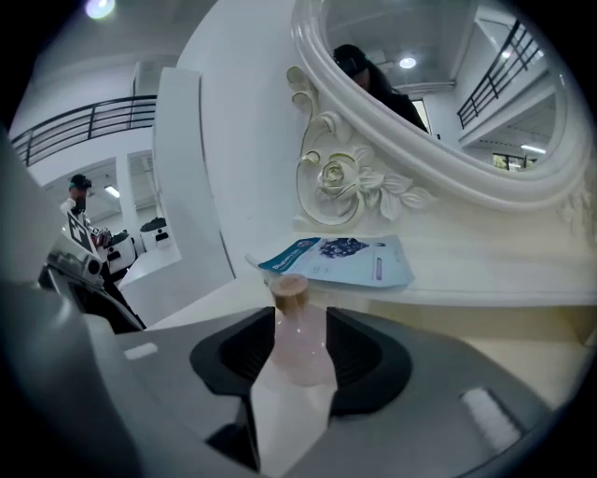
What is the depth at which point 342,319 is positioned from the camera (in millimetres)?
79

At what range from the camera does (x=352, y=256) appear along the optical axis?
14.4 centimetres

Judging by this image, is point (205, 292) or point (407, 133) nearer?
point (407, 133)

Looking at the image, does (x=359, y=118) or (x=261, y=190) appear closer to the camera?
(x=359, y=118)

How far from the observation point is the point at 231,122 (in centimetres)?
39.4

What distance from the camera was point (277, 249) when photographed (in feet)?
0.71

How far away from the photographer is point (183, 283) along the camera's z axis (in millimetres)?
604

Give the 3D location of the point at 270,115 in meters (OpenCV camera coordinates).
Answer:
(-0.072, -0.307, 0.285)

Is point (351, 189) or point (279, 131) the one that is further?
point (279, 131)

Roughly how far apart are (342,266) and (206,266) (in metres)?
0.81

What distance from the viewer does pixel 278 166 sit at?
0.33 metres

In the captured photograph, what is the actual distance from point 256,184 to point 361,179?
0.33 meters

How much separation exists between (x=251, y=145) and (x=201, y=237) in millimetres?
560

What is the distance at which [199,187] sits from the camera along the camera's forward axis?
2.077ft

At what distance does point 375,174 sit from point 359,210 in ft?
0.19

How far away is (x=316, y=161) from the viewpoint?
0.22 meters

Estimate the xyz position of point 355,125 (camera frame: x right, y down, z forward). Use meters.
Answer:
(0.078, -0.153, 0.155)

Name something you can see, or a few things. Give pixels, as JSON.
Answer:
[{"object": "small pink bottle", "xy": [301, 345]}]
